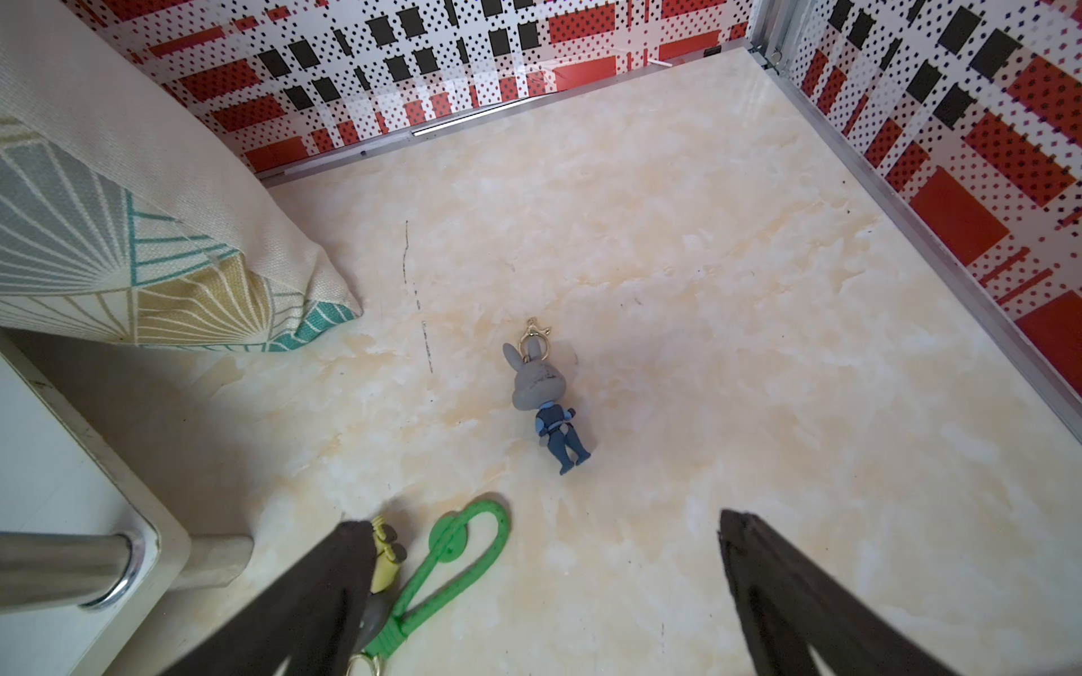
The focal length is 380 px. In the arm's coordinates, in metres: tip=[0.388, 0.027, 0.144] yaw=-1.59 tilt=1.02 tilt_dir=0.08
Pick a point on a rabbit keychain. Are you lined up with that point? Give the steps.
Rabbit keychain: at (539, 381)
Where the gripper would land, going straight down: (582, 566)
Gap right in the picture ≈ -0.020 m
Gap up in the picture ≈ 0.088 m
Picture right, in the arm's axes = (cos(yaw), sin(yaw)) = (cos(-1.59), sin(-1.59)) = (-0.019, -1.000)
Picture up, in the arm's axes = (-sin(yaw), cos(yaw)) = (1.000, -0.019)
Move = gap right × picture right + gap up × picture up = -0.020 × (-0.019, -1.000) + 0.088 × (1.000, -0.019) = (0.088, 0.018) m
Target = tip + move = (0.388, 0.027) + (0.088, 0.018) = (0.476, 0.045) m
Distance to move = √(0.088² + 0.018²) = 0.090 m
Lined up (within 0.02 m)? 0.090 ≥ 0.02, so no
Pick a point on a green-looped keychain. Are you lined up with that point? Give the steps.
Green-looped keychain: at (448, 531)
Where the gripper would land, going straight down: (582, 566)
Gap right in the picture ≈ -0.076 m
Gap up in the picture ≈ 0.015 m
Picture right, in the arm's axes = (cos(yaw), sin(yaw)) = (cos(-1.59), sin(-1.59)) = (-0.019, -1.000)
Picture up, in the arm's axes = (-sin(yaw), cos(yaw)) = (1.000, -0.019)
Move = gap right × picture right + gap up × picture up = -0.076 × (-0.019, -1.000) + 0.015 × (1.000, -0.019) = (0.016, 0.076) m
Target = tip + move = (0.388, 0.027) + (0.016, 0.076) = (0.404, 0.103) m
Distance to move = √(0.016² + 0.076²) = 0.078 m
Lined up (within 0.02 m)? 0.078 ≥ 0.02, so no
